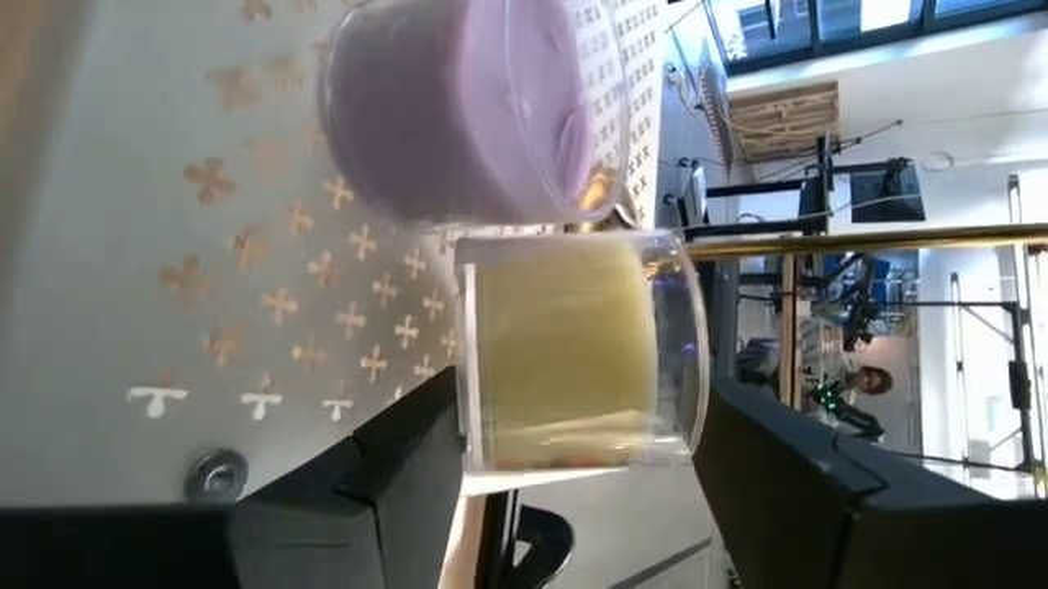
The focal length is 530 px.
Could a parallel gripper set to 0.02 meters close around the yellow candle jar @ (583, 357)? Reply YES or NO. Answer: NO
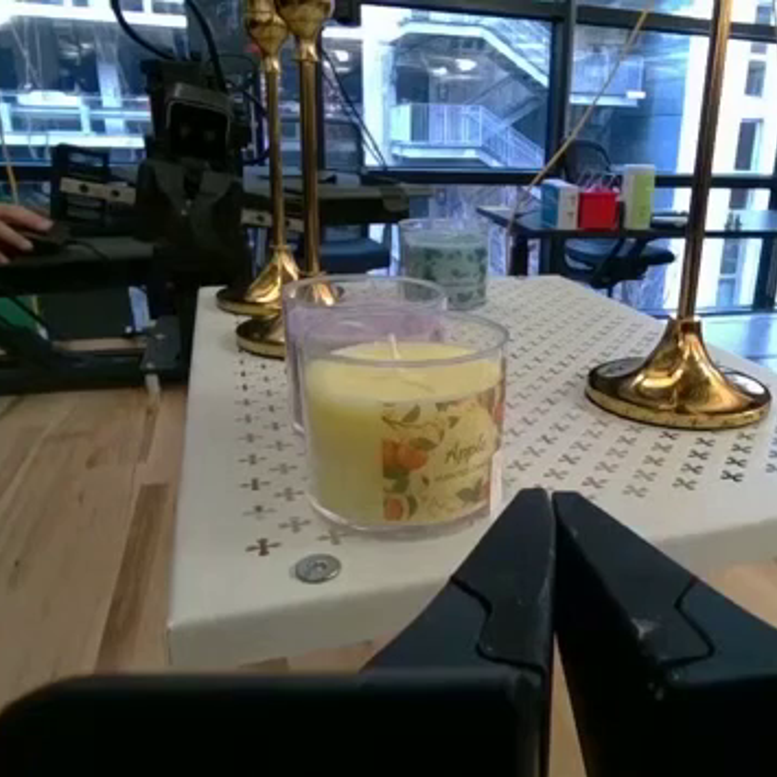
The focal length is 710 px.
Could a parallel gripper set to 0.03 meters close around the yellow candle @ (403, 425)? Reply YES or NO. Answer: NO
